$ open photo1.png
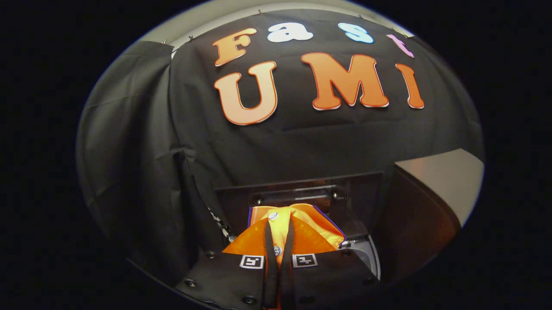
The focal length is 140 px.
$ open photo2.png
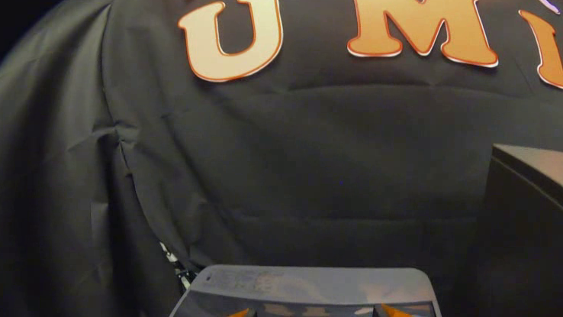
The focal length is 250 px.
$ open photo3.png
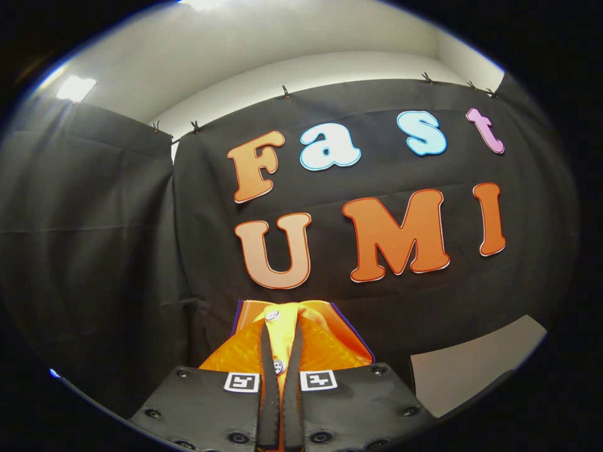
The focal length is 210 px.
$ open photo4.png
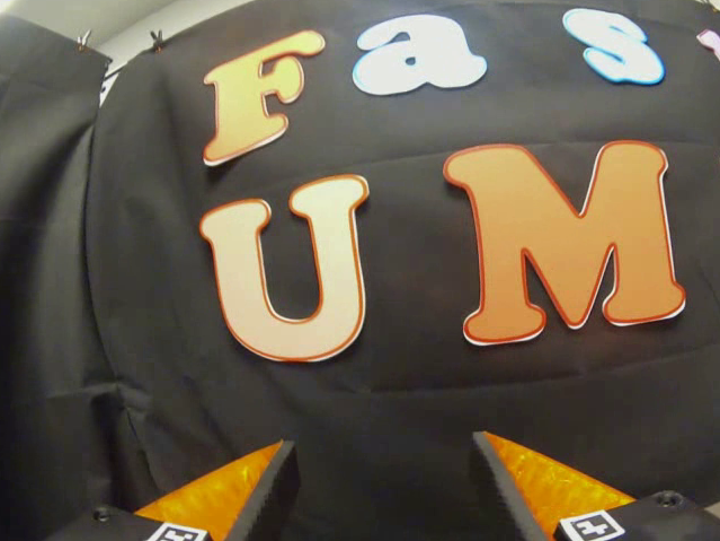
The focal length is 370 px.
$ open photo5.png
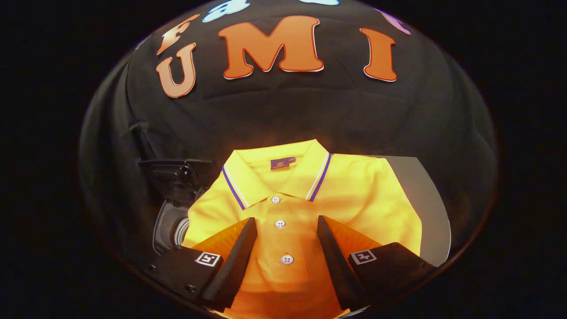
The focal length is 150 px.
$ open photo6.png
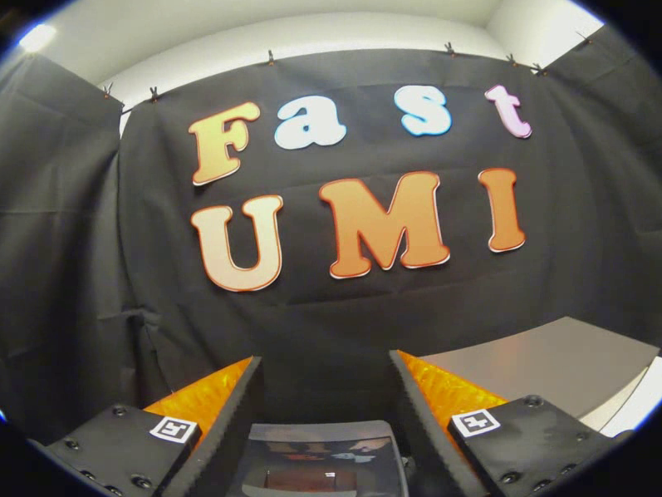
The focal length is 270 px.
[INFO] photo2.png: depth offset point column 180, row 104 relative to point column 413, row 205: 14.8 centimetres
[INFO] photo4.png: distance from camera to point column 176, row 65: 80.7 centimetres
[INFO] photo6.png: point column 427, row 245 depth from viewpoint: 78.5 centimetres
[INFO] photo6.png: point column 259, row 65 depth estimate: 92.9 centimetres
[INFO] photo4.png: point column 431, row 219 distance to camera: 55.1 centimetres
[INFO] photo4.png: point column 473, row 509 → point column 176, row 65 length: 139.6 centimetres
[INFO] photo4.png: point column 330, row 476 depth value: 56.9 centimetres
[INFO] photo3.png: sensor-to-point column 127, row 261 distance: 61.2 centimetres
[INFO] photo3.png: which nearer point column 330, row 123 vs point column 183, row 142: point column 330, row 123
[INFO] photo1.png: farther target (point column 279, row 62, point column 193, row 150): point column 193, row 150
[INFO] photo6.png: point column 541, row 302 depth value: 74.5 centimetres
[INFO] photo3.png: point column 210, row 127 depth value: 107.2 centimetres
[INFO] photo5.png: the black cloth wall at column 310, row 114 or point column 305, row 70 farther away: the black cloth wall at column 310, row 114
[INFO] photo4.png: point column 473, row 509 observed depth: 48.2 centimetres
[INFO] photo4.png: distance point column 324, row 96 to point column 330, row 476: 81.6 centimetres
